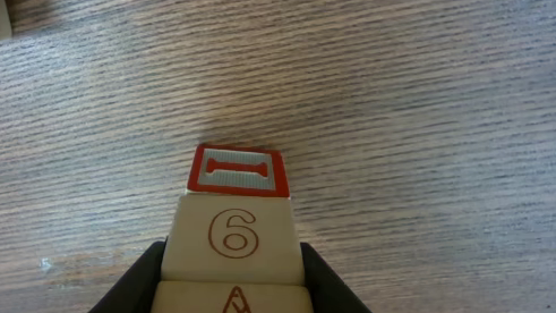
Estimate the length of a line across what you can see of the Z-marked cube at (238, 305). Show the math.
Real size ≈ 3.1 cm
Endpoints: (153, 305), (310, 305)
Apparent size = 310 - 153 = 157 px
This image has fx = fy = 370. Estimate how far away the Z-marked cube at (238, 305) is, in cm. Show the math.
Depth = focal length × real size / apparent size = 370 × 3.1 / 157 = 7.3 cm
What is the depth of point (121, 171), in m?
0.137
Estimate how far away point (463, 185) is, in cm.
13.4
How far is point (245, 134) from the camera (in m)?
0.129
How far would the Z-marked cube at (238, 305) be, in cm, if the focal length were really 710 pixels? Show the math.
Depth = focal length × real size / apparent size = 710 × 3.1 / 157 = 14.0 cm
